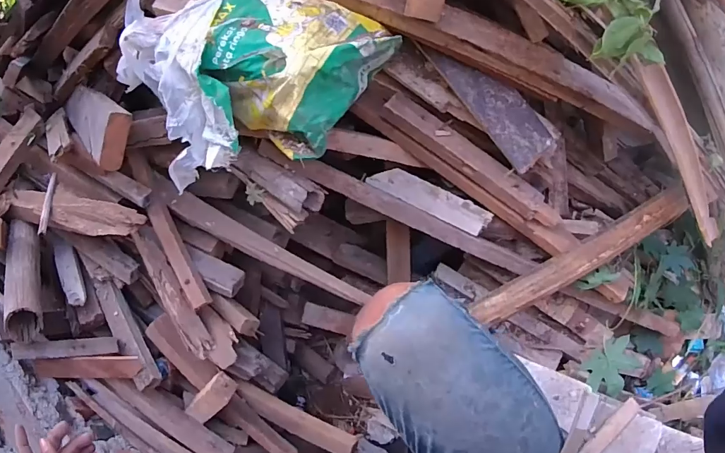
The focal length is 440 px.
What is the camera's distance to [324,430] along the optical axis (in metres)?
0.928

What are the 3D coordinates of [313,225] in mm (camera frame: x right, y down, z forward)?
(-142, -3, 1238)

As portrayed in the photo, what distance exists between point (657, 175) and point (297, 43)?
43.51 inches

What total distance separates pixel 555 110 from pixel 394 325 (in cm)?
75.0

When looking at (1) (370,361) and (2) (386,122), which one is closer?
(1) (370,361)

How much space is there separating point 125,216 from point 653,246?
120.5 cm

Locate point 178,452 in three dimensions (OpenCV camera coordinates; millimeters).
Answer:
(-444, 515, 838)

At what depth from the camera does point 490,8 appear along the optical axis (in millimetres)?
757

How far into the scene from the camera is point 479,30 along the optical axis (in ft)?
2.243

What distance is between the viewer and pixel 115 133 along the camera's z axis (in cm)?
65.7

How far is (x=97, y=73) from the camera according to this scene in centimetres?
90.2

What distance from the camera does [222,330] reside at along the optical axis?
2.960ft

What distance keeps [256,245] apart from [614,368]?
83.4 cm

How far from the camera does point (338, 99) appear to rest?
68.2 centimetres

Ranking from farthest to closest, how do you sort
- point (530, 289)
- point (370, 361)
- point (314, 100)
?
point (530, 289) → point (314, 100) → point (370, 361)

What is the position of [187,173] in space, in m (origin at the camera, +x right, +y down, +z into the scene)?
(-0.302, -0.085, 0.695)

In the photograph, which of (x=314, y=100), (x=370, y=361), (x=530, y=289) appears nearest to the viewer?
(x=370, y=361)

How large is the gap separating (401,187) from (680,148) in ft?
1.779

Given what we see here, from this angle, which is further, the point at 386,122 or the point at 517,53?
the point at 386,122

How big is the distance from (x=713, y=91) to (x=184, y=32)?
3.557 feet

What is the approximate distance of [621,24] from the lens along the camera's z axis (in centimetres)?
47.2

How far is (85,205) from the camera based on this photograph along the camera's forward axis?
84.4 centimetres
